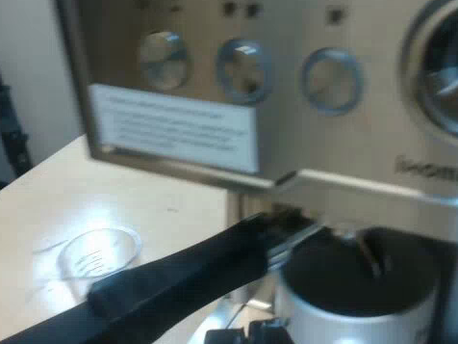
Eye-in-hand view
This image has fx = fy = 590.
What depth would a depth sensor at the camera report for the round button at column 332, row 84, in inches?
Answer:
7.1 inches
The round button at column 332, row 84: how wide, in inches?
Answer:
0.7 inches
